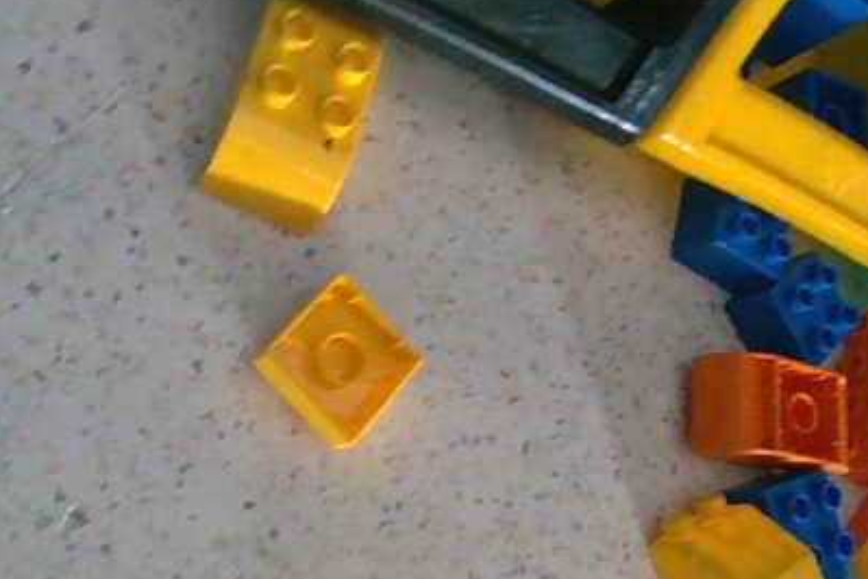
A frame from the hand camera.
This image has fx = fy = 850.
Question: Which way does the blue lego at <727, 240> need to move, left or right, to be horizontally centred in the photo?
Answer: Left.

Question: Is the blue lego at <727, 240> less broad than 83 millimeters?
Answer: Yes.

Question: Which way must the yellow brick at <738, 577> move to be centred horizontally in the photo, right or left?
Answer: Left.

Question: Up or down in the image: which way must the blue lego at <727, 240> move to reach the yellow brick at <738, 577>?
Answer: Down.

